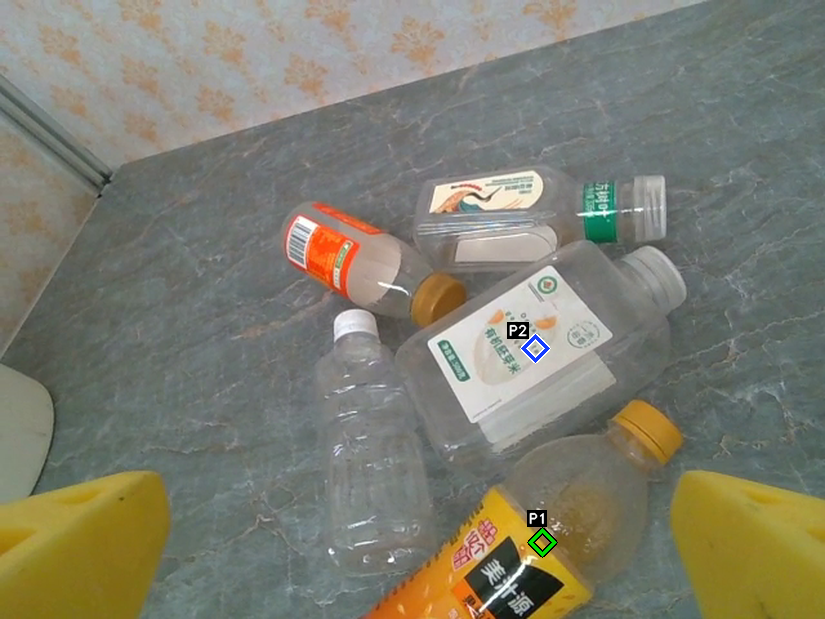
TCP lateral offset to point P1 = 5.2 cm right.
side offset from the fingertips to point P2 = 6.3 cm right.
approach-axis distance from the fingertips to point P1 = 7.9 cm.
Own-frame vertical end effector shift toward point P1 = Down.
